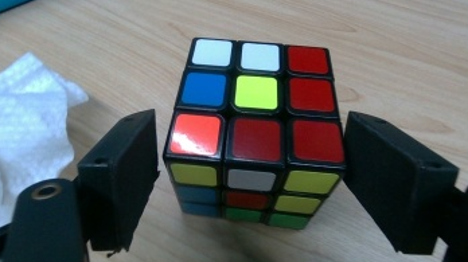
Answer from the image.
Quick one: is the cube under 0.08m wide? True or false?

True.

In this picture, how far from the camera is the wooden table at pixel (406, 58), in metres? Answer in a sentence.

The depth of the wooden table is 0.194m.

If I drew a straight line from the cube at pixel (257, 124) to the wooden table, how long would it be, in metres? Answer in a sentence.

The segment joining the cube and the wooden table has a length of 0.163m.

